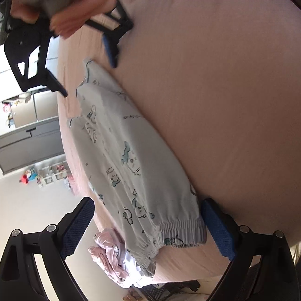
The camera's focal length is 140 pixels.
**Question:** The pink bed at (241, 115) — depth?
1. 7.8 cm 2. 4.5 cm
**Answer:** 1.

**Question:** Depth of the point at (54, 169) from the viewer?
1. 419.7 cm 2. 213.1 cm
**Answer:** 2.

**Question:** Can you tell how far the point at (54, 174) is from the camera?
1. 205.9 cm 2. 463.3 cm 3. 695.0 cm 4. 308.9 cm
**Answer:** 1.

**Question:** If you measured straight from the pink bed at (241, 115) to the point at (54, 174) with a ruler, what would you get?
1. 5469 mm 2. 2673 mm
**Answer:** 2.

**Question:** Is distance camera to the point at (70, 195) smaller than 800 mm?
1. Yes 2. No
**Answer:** 2.

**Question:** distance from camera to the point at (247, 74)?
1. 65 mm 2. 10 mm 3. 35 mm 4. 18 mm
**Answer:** 1.

